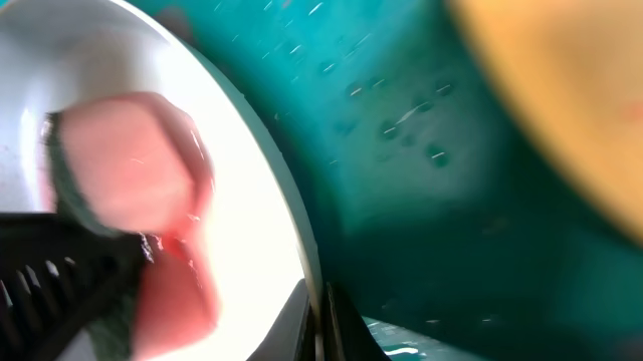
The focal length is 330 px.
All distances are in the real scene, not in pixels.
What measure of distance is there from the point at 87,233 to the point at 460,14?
0.396 ft

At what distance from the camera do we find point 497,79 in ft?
0.233

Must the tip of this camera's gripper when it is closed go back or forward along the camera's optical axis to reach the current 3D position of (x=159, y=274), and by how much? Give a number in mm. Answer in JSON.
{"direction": "forward", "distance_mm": 25}

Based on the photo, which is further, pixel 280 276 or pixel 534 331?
pixel 280 276

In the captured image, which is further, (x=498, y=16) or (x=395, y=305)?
(x=395, y=305)

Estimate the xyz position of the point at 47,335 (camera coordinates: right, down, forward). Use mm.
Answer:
(-77, 44, 92)

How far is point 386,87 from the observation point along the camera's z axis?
8.2 cm

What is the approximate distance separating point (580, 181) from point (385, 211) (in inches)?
1.71

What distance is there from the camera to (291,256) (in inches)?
3.98

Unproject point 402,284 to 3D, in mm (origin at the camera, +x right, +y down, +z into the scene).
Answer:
(24, 30, 91)

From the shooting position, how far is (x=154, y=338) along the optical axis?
0.385ft

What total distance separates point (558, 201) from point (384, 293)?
50 millimetres

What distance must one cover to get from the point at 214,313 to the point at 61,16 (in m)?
0.121

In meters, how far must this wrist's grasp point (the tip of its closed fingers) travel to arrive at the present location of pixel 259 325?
0.033

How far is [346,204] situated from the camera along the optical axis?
0.307ft

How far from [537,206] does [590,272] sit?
18 mm

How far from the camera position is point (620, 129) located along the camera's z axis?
0.208 ft

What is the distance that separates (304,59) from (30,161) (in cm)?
14.9

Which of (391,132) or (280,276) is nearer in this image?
(391,132)

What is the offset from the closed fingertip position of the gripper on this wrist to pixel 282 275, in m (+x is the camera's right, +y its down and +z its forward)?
(-0.011, -0.004, 0.010)

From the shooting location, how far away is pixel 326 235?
9.8cm

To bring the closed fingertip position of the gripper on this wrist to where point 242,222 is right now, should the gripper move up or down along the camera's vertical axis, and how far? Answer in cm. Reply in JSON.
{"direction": "up", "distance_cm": 2.1}

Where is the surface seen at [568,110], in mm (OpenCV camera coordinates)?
(51, -14, 67)

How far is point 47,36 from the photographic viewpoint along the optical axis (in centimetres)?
12.4

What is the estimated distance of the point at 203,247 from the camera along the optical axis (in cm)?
11.8
